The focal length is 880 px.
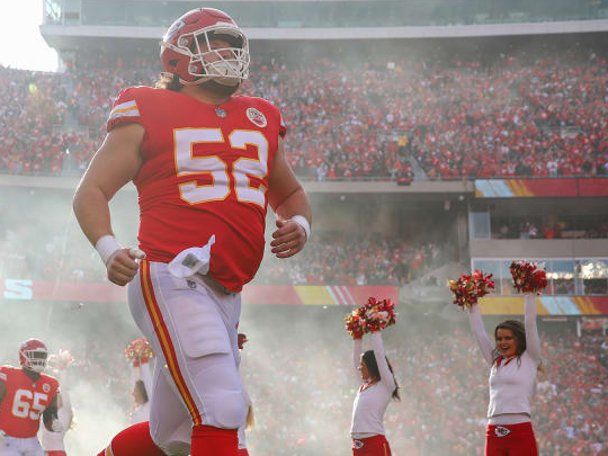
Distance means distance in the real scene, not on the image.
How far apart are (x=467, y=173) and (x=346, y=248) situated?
550cm

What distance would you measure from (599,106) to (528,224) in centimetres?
597

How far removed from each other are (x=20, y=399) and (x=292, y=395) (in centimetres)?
1975

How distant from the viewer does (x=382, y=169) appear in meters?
36.4

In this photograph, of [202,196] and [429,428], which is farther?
[429,428]

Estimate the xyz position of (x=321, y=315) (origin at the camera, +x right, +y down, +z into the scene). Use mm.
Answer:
(634, 3493, 35293)

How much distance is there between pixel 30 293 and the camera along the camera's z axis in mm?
30934

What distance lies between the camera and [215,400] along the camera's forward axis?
138 inches

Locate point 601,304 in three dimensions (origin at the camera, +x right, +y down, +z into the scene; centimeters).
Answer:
(1052, 285, 3402)

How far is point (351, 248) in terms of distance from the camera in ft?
122

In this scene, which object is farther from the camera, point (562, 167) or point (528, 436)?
point (562, 167)

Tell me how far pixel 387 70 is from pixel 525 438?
3661cm

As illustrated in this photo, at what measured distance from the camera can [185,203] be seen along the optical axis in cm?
378

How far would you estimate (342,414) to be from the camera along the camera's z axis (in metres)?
26.9

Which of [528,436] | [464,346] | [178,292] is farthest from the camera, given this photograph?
[464,346]

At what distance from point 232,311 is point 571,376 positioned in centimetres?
2749

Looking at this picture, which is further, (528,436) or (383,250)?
(383,250)

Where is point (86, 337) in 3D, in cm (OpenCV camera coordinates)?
(-863, 433, 3396)

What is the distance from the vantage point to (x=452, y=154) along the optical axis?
1470 inches

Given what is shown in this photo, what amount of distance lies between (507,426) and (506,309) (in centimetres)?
2601

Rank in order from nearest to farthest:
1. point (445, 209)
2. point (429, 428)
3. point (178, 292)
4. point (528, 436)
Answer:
point (178, 292), point (528, 436), point (429, 428), point (445, 209)

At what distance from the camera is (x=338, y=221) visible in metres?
39.0

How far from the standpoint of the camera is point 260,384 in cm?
3007
